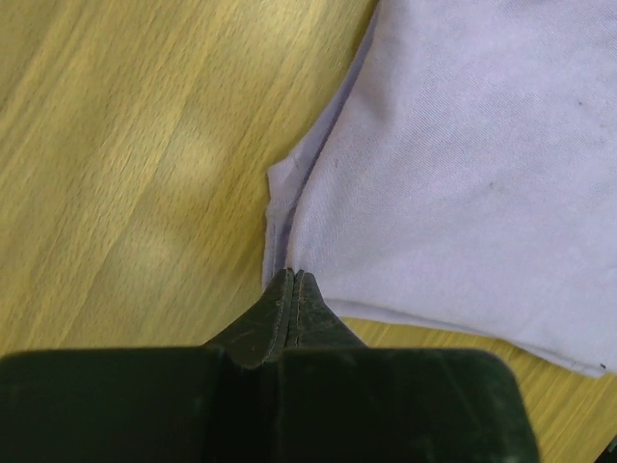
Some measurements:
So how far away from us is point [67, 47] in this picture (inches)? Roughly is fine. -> 6 inches
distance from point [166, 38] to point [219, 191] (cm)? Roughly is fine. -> 6 centimetres
